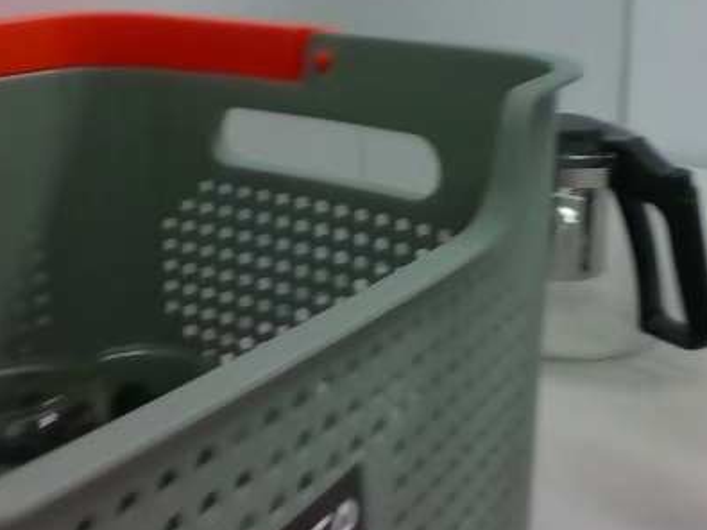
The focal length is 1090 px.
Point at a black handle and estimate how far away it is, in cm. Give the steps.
Pixel: (643, 178)
Edges: (641, 137), (688, 347)
Size in the image = √((688 − 641)² + (347 − 137)²) = 215 px
Actual size ≈ 10.7 cm
Depth = focal length × actual size / size in the image = 1090 × 10.7 / 215 = 54.2 cm
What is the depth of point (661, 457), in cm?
48.5
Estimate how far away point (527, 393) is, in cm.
36.0
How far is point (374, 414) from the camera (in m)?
0.270
